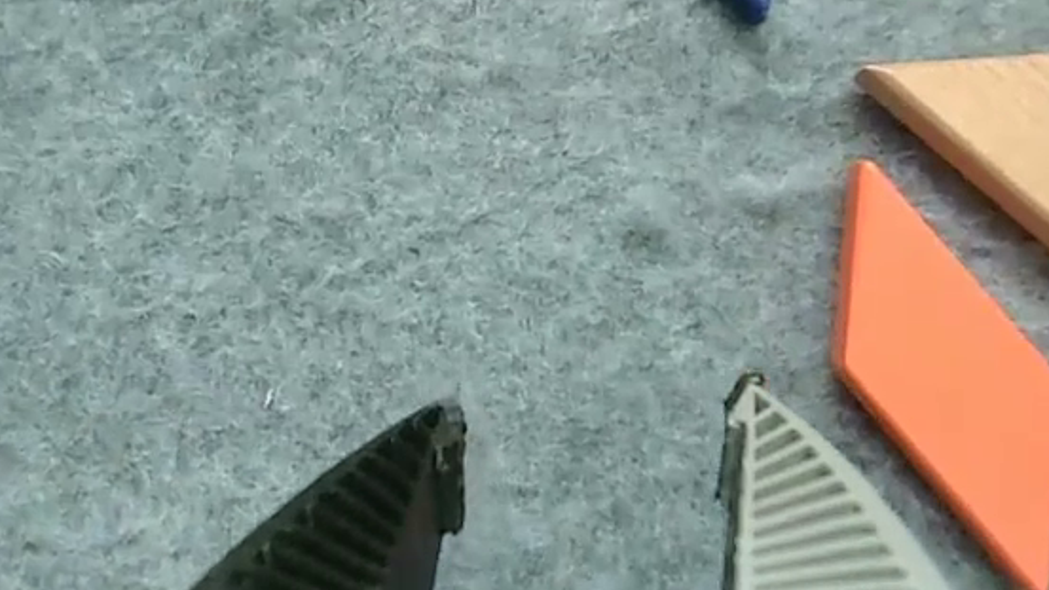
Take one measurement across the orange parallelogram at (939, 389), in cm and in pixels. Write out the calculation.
Actual size ≈ 2.6 cm
Opposite edges: (887, 433), (1015, 326)
Size in pixels = √((1015 − 887)² + (433 − 326)²) = 167 px
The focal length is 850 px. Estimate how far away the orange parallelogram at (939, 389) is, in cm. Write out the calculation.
Distance = focal length × actual size / size in pixels = 850 × 2.6 / 167 = 13.2 cm
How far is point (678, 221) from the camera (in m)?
0.150
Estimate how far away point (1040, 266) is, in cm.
14.3
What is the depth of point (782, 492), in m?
0.104
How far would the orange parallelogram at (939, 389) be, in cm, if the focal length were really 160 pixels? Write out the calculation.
Distance = focal length × actual size / size in pixels = 160 × 2.6 / 167 = 2.5 cm
